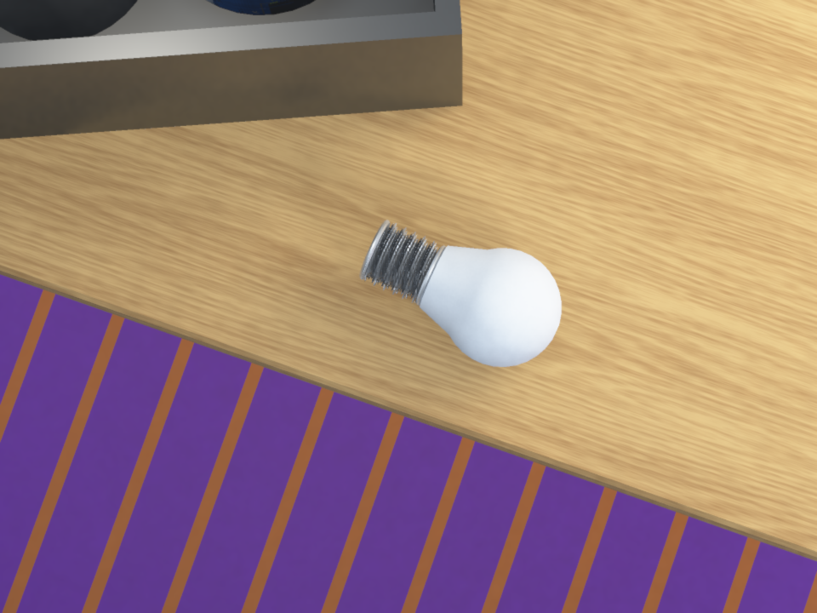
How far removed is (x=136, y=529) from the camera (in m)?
1.693

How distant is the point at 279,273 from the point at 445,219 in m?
0.069

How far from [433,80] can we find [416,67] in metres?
0.024

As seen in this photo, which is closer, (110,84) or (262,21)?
(110,84)

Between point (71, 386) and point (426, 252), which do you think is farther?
point (71, 386)

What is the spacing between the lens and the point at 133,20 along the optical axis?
35.74 inches

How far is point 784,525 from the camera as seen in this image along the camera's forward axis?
2.890 ft

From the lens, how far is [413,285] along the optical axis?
866mm

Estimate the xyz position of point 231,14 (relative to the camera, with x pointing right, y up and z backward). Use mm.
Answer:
(-71, 116, -907)

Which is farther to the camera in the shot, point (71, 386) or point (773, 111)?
point (71, 386)

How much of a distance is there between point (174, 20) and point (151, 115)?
0.158 ft

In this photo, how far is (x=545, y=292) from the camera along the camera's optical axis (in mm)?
856

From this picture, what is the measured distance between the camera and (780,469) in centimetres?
88.4

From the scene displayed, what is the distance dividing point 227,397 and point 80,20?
0.841m

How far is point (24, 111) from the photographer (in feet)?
2.815

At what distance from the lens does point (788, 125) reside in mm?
899

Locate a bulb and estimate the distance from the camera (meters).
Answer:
(471,294), 0.852 meters

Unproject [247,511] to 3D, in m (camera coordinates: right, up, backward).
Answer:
(-0.120, -0.152, -1.692)
